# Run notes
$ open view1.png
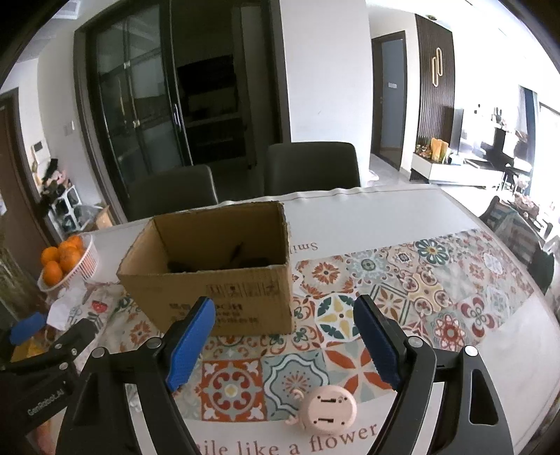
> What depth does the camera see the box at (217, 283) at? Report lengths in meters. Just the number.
0.226
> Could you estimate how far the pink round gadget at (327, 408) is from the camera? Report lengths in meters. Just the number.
0.192
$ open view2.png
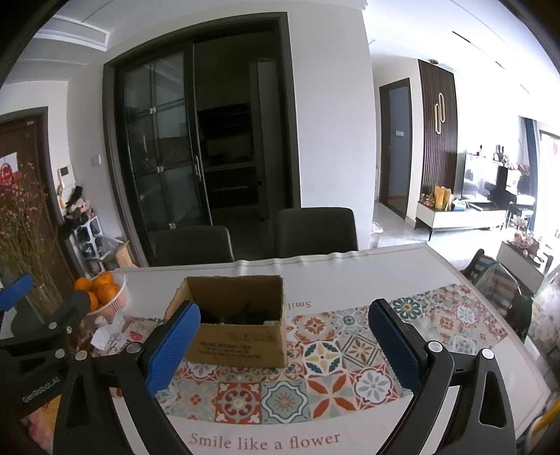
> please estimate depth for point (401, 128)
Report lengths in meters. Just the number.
2.724
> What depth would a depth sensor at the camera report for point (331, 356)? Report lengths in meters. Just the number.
0.425
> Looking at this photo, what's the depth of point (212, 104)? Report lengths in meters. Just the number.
2.667
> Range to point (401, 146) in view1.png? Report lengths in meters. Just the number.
2.470
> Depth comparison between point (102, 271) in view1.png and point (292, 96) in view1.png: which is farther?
point (292, 96) in view1.png
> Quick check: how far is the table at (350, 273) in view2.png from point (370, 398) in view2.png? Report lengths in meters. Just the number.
0.433
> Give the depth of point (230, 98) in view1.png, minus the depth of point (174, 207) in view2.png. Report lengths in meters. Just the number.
0.906
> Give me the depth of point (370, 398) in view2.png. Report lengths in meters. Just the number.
0.317
